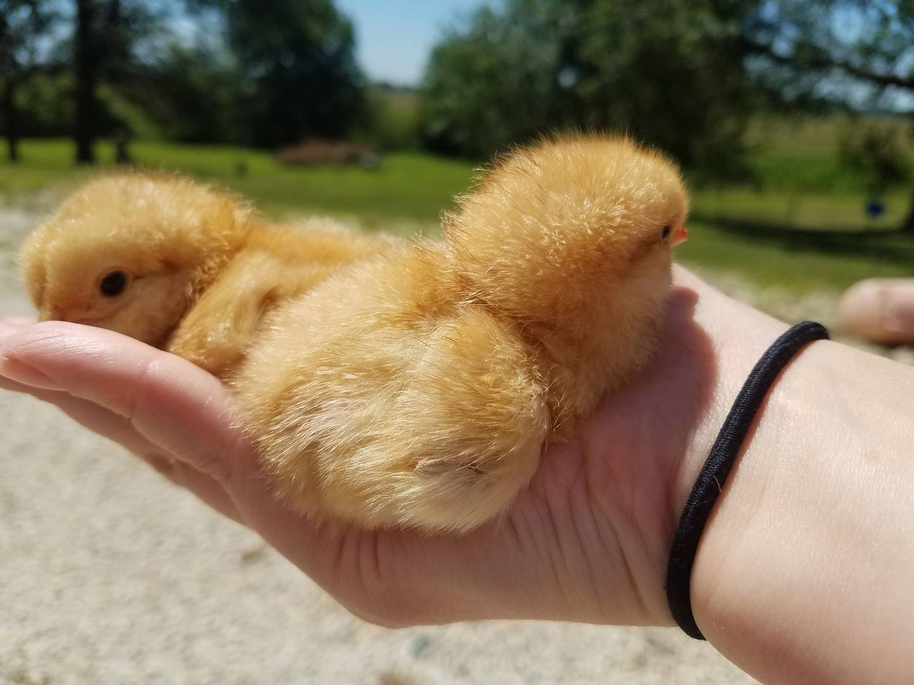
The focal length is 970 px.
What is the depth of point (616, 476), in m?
0.174
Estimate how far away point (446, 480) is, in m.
0.153
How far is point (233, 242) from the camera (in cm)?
20.7
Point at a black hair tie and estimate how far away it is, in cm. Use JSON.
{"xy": [724, 467], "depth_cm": 16.2}
